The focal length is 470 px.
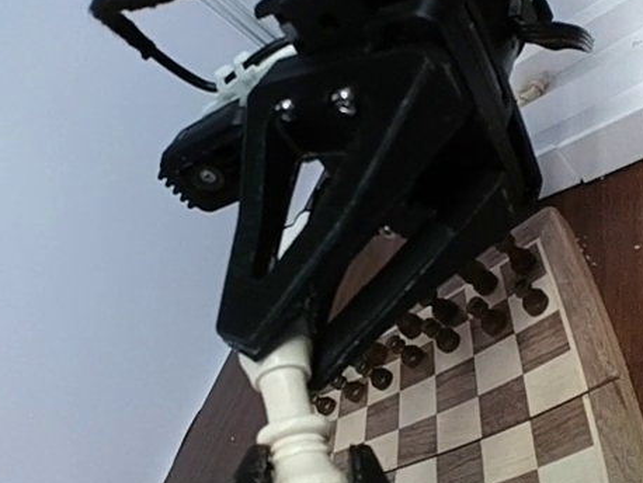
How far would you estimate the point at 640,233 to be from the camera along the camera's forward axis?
0.250 m

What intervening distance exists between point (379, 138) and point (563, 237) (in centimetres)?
22.6

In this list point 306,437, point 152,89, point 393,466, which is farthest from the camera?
point 152,89

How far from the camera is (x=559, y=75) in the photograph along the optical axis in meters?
0.406

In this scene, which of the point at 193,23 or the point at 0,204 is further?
the point at 193,23

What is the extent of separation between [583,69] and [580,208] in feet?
0.559

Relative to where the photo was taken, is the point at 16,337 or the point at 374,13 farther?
the point at 16,337

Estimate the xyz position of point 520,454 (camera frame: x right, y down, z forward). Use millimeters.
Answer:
(101, 108, 210)

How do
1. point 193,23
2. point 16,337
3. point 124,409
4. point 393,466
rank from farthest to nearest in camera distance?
point 193,23
point 124,409
point 16,337
point 393,466

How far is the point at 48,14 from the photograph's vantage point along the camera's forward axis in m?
0.640

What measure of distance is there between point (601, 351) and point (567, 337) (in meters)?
0.025

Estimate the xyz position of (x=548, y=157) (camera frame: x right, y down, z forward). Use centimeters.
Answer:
(16.3, -5.8, 30.9)

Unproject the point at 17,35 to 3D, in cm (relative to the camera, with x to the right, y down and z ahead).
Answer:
(-49.0, -32.9, 60.3)

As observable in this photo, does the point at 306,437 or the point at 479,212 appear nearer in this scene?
the point at 306,437

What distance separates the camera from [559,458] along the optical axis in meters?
0.191

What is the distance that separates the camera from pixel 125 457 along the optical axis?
1.874 feet

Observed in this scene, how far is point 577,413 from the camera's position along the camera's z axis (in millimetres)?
198

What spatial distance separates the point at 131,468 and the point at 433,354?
0.489 meters

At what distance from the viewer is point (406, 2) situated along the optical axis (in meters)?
0.106

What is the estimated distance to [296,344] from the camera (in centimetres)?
10.7

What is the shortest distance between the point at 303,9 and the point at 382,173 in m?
0.057

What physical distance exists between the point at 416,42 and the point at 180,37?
2.591 ft

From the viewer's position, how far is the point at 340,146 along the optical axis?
12.7 centimetres
